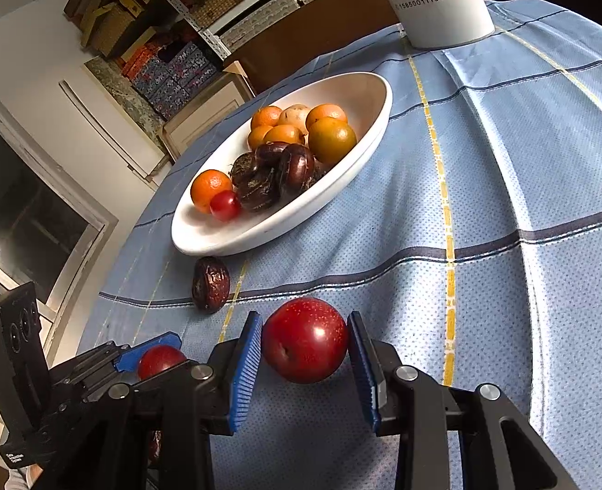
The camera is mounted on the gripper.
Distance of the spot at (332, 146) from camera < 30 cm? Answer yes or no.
Yes
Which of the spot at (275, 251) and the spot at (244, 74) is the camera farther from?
The spot at (244, 74)
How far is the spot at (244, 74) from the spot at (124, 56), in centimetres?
85.6 cm
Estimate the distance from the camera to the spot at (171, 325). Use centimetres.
24.0 cm
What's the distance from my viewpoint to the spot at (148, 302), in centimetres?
30.1 cm
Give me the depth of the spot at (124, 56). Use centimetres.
114.0 cm
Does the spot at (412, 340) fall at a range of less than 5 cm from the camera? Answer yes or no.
No
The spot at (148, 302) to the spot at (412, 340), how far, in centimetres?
30.0 cm
